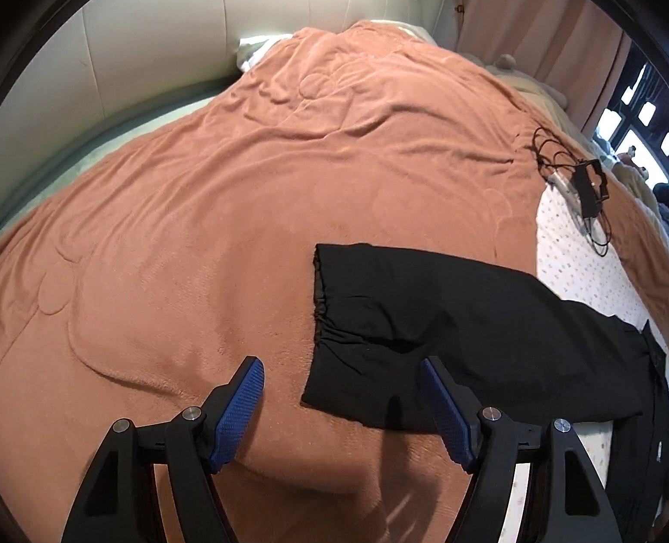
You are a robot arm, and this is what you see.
camera-to-point (x=453, y=330) distance: 146 mm
orange blanket in frame: yes
